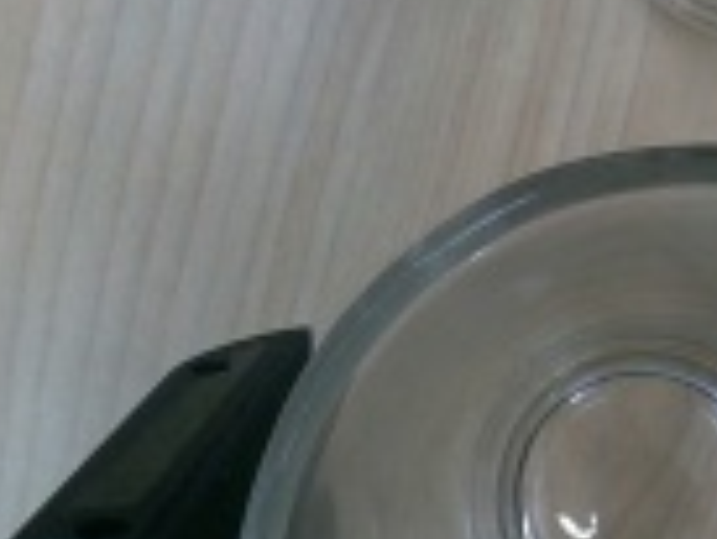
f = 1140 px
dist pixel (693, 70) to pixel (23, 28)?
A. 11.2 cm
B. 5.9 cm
A
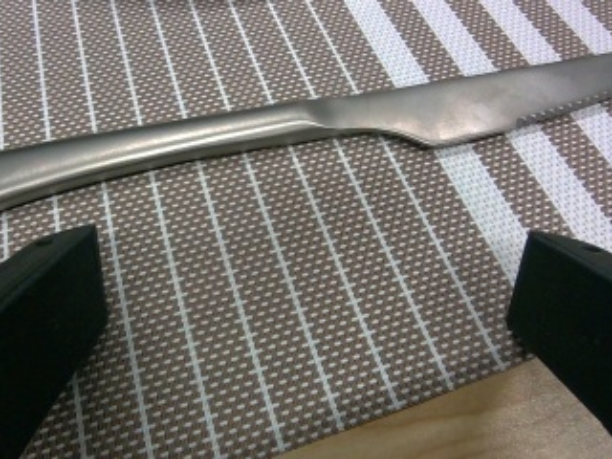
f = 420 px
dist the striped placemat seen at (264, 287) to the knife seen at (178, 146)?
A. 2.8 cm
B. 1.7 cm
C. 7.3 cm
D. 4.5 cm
D
